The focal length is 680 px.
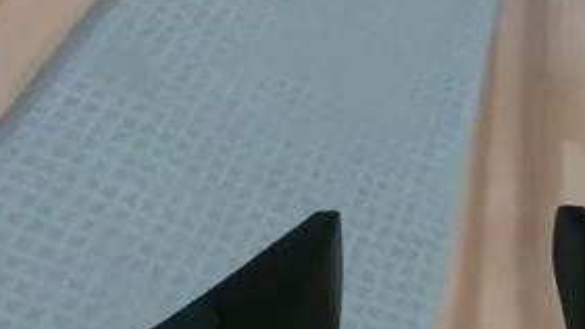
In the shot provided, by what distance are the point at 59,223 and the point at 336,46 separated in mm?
144

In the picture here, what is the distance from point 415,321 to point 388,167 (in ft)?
0.223

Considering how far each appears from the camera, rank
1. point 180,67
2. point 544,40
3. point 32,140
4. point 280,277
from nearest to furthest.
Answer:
1. point 280,277
2. point 32,140
3. point 180,67
4. point 544,40

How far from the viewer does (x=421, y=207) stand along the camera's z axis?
29.6 cm

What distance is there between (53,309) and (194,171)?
6.9 cm

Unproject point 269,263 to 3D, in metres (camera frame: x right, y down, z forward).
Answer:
(-0.003, 0.012, 0.086)

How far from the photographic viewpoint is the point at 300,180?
0.283 meters

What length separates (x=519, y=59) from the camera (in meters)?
0.355

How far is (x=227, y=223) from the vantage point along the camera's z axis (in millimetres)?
266

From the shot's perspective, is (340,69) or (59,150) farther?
(340,69)

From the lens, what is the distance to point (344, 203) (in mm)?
285

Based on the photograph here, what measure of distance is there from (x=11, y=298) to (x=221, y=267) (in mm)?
69

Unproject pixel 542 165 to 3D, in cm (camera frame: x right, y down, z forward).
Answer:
(12.7, 0.1, 33.0)

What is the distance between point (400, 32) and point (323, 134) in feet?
0.254

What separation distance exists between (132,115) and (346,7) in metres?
0.121

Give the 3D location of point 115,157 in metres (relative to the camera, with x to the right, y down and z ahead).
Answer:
(-0.065, -0.003, 0.263)

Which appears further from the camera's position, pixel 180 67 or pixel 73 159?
pixel 180 67

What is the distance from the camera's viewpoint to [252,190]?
275 mm

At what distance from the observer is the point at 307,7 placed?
0.321 meters

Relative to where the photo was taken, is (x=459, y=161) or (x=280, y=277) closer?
(x=280, y=277)

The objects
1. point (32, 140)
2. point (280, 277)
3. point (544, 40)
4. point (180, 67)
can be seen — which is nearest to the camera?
point (280, 277)

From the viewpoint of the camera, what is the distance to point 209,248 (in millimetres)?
260

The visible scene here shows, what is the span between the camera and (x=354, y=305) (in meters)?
0.269
